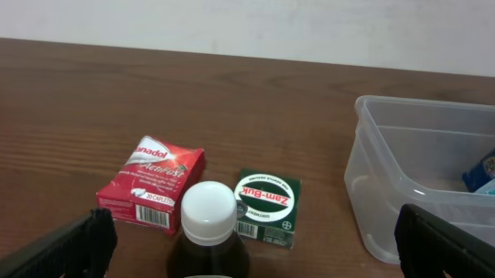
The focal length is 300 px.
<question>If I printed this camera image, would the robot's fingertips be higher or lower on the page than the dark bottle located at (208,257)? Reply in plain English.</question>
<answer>In the camera image, the robot's fingertips appear higher than the dark bottle located at (208,257).</answer>
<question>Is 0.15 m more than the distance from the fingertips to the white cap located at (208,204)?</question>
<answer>yes</answer>
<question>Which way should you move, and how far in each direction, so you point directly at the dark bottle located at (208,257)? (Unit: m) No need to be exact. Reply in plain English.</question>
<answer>Move 0.02 m to the left and 0.07 m down.</answer>
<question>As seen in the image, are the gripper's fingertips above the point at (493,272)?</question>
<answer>Yes.</answer>
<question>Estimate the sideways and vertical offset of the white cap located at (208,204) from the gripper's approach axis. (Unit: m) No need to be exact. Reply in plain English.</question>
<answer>To center the white cap located at (208,204) on the tool axis, the gripper moves 0.02 m to the left and 0.04 m down.</answer>
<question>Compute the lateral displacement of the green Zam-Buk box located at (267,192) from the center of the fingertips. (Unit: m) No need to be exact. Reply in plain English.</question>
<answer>For the green Zam-Buk box located at (267,192): 0.02 m to the right.</answer>
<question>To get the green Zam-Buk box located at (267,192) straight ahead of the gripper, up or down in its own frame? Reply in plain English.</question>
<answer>In gripper coordinates, the vertical direction toward the green Zam-Buk box located at (267,192) is down.</answer>
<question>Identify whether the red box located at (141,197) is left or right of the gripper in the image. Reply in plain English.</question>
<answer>Left for the red box located at (141,197).</answer>
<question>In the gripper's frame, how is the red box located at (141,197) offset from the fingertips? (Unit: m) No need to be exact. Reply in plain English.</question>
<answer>In the tool frame, the offset from the fingertips to the red box located at (141,197) is 0.09 m to the left, 0.10 m down and 0.13 m forward.</answer>
